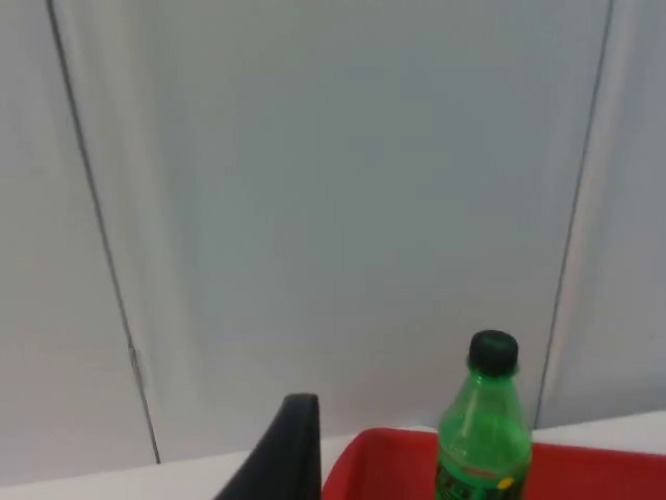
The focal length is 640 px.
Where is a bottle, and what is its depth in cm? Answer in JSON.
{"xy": [484, 457], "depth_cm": 40.9}
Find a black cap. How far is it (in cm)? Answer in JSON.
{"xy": [493, 349], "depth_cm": 39.1}
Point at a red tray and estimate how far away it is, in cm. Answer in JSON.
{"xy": [387, 464], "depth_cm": 61.6}
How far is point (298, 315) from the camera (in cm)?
56.9
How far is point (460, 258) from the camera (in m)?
0.57
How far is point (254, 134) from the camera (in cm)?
47.7
